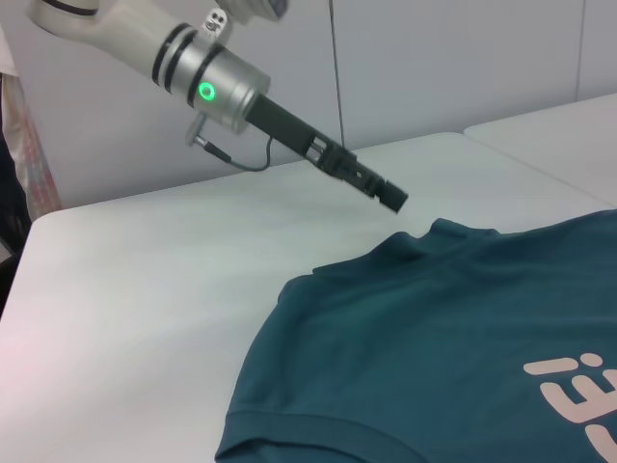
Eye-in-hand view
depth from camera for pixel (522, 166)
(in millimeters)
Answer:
It's roughly 729 mm from the lens.
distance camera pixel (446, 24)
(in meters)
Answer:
It's 0.839 m away.
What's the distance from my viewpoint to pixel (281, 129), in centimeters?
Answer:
Roughly 45.9 cm.
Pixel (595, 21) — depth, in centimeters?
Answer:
90.2 cm.
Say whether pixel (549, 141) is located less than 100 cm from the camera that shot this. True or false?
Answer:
true
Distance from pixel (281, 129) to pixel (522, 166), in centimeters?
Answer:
39.1 cm
